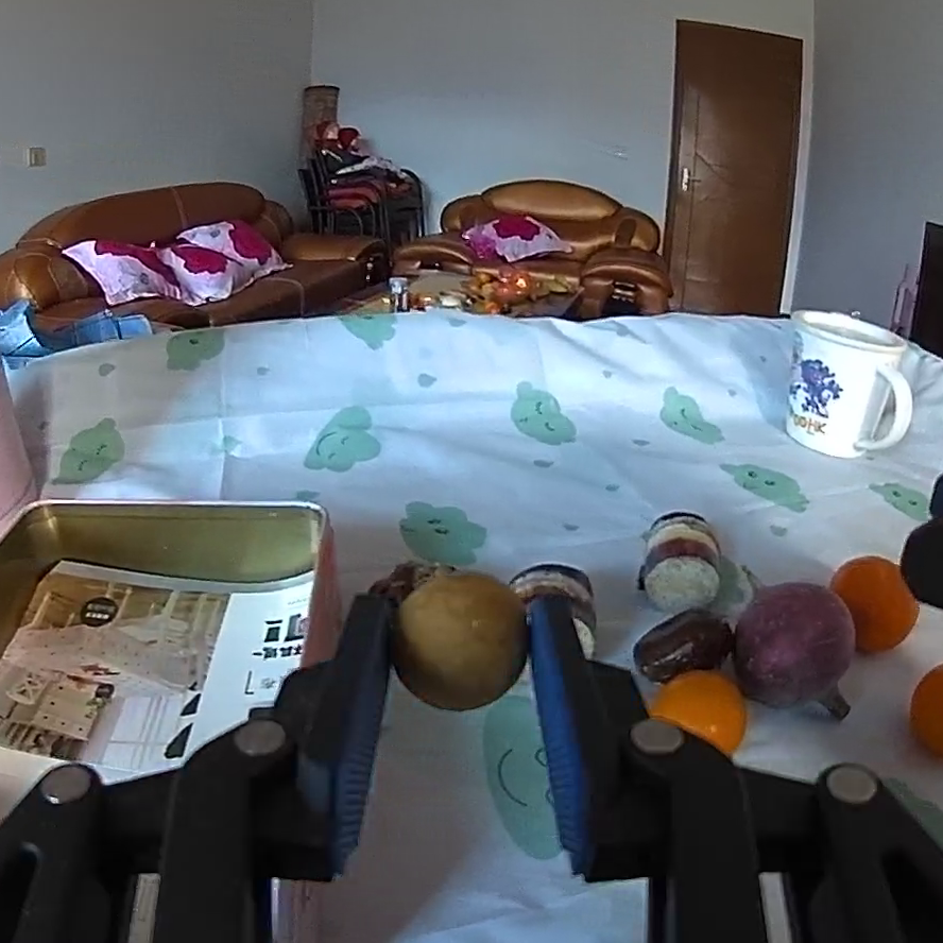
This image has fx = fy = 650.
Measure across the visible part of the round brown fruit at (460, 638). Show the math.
True size ≈ 2.6 cm
Endpoints: (454, 710), (467, 571)
Apparent size = sqrt((467 - 454)^2 + (710 - 571)^2) = 140 px
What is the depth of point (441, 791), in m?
0.194
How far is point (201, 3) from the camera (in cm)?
288.4
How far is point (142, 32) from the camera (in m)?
2.557
